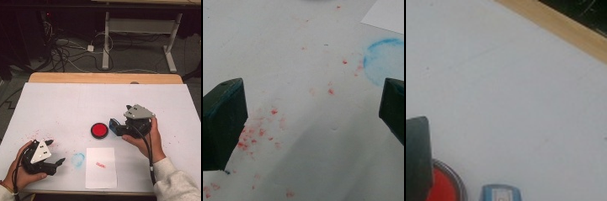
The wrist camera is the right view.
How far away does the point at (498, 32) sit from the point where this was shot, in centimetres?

39.1 cm.

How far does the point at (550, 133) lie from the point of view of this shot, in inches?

10.9 in.

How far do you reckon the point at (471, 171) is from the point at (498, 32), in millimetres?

205 mm.

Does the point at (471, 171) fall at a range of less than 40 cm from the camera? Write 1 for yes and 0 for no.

1

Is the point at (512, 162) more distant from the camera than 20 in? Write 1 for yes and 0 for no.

0

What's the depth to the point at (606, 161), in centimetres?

26.3 cm.

